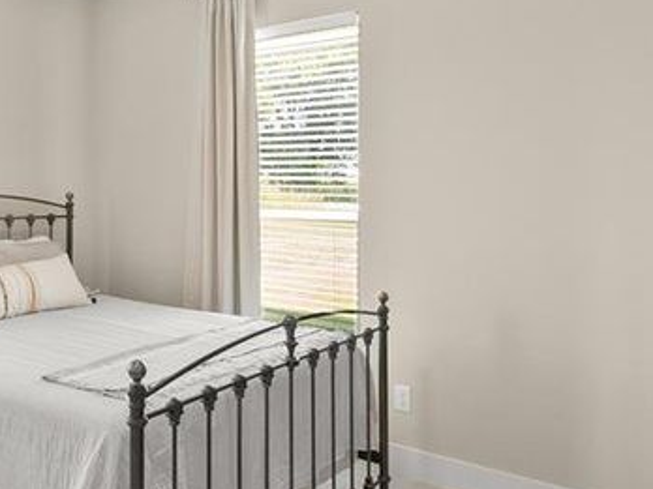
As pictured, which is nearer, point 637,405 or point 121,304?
point 637,405

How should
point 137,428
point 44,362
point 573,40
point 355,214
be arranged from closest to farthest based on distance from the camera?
point 137,428 → point 44,362 → point 573,40 → point 355,214

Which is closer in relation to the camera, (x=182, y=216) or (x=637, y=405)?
(x=637, y=405)

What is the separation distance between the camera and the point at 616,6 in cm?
308

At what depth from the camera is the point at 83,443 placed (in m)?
1.99

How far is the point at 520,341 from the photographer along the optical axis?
336cm

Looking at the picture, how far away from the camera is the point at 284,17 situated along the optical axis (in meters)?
3.82

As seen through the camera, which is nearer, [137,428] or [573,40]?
[137,428]

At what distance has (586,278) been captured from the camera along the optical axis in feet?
10.6

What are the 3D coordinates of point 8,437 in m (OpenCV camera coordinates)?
(-1.02, 0.62, 2.15)

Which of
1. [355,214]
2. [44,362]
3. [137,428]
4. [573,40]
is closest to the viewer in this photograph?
[137,428]

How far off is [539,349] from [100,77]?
3.11 meters

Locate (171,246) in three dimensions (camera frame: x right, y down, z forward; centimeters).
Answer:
(-99, 1, 434)

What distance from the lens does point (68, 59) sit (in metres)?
4.41

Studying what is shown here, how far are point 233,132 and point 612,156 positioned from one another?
1.79 m

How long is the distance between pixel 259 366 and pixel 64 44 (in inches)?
115

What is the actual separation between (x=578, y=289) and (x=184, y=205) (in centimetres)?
217

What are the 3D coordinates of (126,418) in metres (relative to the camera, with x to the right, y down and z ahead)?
(-0.58, 0.49, 1.98)

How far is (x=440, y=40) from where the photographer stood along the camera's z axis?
3.43 meters

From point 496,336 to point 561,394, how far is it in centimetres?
33

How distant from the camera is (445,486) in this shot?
3.55m

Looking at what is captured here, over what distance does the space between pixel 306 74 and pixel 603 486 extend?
2.28 m

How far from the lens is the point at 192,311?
147 inches
